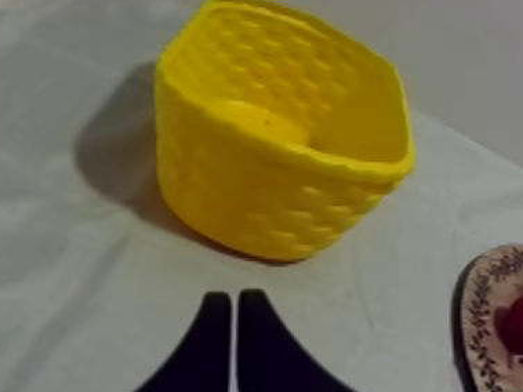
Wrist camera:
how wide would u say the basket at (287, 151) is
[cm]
17.6
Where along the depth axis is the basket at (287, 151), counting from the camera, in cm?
33.0
